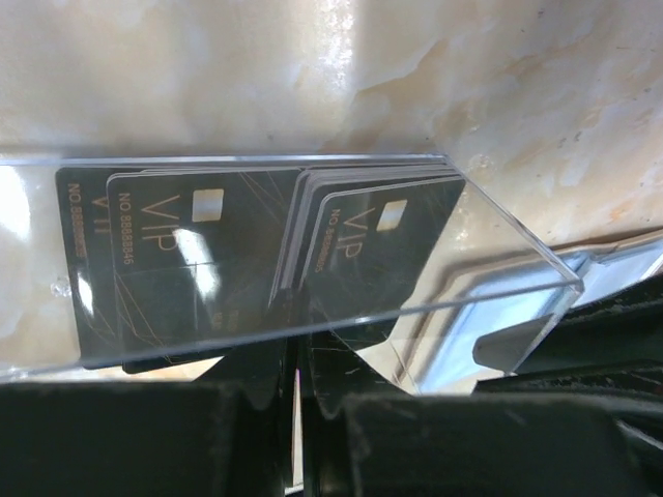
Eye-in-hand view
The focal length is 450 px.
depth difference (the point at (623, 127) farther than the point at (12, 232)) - 3 inches.
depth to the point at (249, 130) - 5 inches.
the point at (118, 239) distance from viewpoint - 5 inches.
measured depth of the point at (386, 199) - 6 inches.
